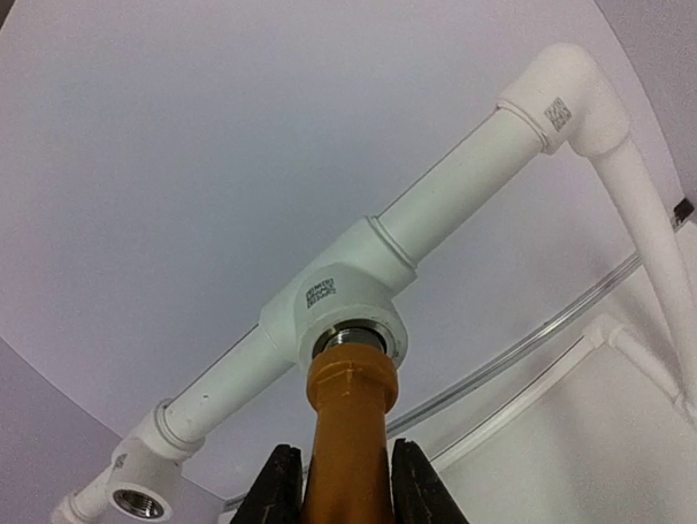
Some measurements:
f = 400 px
Estimate how far from the lens the point at (602, 236) is. In cm, please.
Roughly 49.8 centimeters

Find the depth of the point at (676, 214). In cm, please.
Roughly 46.5 centimeters

how far away is the point at (291, 472) from the camera in this shot
In cm, please.
Roughly 7.7 centimeters

what depth is the point at (36, 85) at
In cm, please.
Roughly 41.8 centimeters

What's the z-distance of the point at (389, 195) from the camera? In cm, please.
Roughly 48.8 centimeters

please estimate depth for the point at (516, 251)
In cm, please.
Roughly 51.5 centimeters

what depth is the point at (152, 124) at
In cm, please.
Roughly 45.2 centimeters

